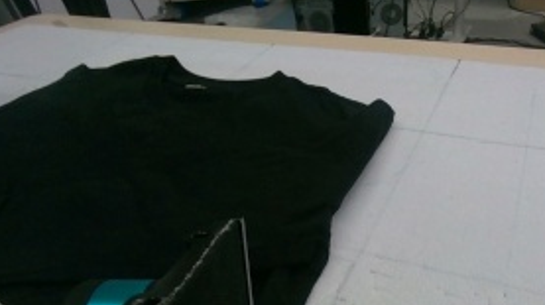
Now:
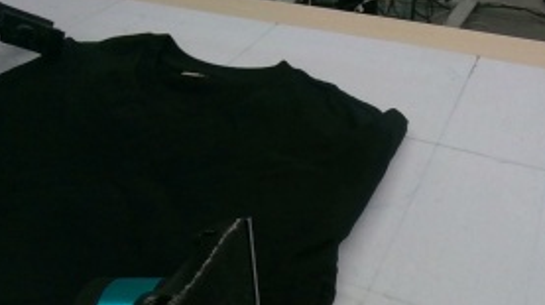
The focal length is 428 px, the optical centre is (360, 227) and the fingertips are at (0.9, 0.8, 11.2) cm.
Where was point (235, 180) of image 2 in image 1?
[234, 168]
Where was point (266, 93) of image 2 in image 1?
[263, 98]
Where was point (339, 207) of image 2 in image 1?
[331, 183]
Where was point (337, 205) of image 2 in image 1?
[329, 182]
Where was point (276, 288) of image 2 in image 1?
[271, 245]
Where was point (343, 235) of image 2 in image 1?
[335, 208]
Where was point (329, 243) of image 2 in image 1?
[321, 210]
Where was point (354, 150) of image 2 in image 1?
[344, 137]
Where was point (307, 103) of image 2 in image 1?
[301, 103]
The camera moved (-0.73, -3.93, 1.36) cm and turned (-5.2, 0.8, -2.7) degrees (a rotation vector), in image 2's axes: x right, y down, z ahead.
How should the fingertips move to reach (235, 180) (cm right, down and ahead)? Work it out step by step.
Match in image 1: (234, 168)
Lens distortion: small
Without the rotation = (234, 168) rotated by (5.2, -0.8, 2.7) degrees = (229, 121)
Shift in y = 121 - 180 = -59 px
Pixels from centre = 121 - 227 = -106 px
Depth = (focal length × move down - pixels from centre × move ahead) / shift = (428 × (-3.93) - (-106) × 1.36) / (-59) = (-1682.04 - (-144.16)) / (-59) = -1537.88 / (-59) = 26.1 cm
Right of the camera = (x - centre x) × depth / focal length = (235 - 360) × 26.1 / 428 = -7.6 cm
Down from the camera = (y - centre y) × depth / focal length = (180 - 227) × 26.1 / 428 = -2.9 cm
From the fingertips = (right, down, depth) - fingertips = (-7.6, -2.9, 26.1) - (0.9, 0.8, 11.2) = (-8.5, -3.7, 14.9) cm
Would closing now pinch that exact spot? no
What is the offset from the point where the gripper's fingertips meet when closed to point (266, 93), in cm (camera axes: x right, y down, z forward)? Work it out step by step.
Match in image 1: (263, 98)
Lens distortion: small
Without the rotation = (263, 98) rotated by (5.2, -0.8, 2.7) degrees = (261, 49)
Shift in y = 49 - 93 = -44 px
Pixels from centre = 49 - 227 = -178 px
Depth = (focal length × move down - pixels from centre × move ahead) / shift = (428 × (-3.93) - (-178) × 1.36) / (-44) = (-1682.04 - (-242.08)) / (-44) = -1439.96 / (-44) = 32.7 cm
Right of the camera = (x - centre x) × depth / focal length = (266 - 360) × 32.7 / 428 = -7.2 cm
Down from the camera = (y - centre y) × depth / focal length = (93 - 227) × 32.7 / 428 = -10.2 cm
From the fingertips = (right, down, depth) - fingertips = (-7.2, -10.2, 32.7) - (0.9, 0.8, 11.2) = (-8.1, -11.0, 21.5) cm
Would closing now pinch that exact spot? no
